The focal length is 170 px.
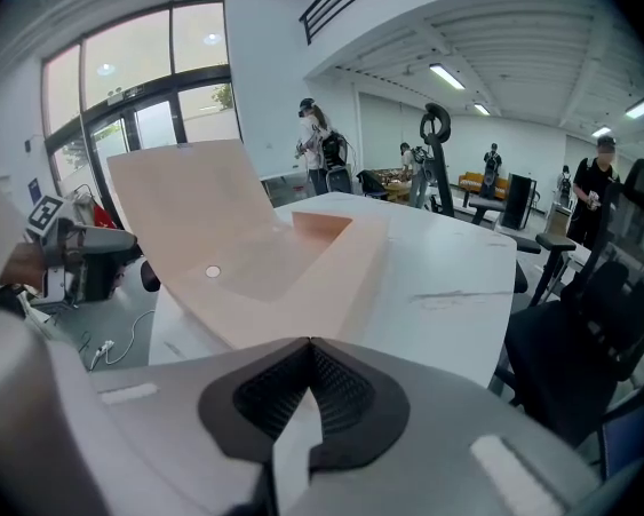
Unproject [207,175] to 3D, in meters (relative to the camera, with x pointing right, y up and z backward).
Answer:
(-0.245, 0.178, -0.303)

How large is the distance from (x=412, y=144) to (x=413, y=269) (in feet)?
17.657

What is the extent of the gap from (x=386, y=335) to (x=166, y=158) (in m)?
0.468

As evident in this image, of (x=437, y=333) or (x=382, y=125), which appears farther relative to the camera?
(x=382, y=125)

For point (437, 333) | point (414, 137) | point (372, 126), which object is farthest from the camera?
point (414, 137)

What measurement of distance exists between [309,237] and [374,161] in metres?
4.094

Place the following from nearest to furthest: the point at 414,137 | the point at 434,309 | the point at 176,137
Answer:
1. the point at 434,309
2. the point at 176,137
3. the point at 414,137

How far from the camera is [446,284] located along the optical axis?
0.752 ft

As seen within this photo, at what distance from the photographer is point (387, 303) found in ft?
0.714

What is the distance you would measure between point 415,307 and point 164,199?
0.441 metres

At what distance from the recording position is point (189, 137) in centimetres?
191.2

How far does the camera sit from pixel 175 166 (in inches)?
9.65

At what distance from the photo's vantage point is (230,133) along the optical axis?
7.234 feet

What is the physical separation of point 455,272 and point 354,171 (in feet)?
12.113

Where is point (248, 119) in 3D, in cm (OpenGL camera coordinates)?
(-112.1, 217.5, -209.7)

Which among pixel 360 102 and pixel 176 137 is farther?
pixel 360 102

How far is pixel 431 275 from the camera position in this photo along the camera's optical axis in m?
0.251

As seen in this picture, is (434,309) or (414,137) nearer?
(434,309)

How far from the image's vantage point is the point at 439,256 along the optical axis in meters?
0.287

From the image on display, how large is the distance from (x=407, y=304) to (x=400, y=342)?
57 mm

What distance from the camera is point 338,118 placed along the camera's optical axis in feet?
8.885

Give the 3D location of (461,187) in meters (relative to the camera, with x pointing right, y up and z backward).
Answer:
(4.354, 2.153, -4.305)

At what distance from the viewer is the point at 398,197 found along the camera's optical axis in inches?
142.35
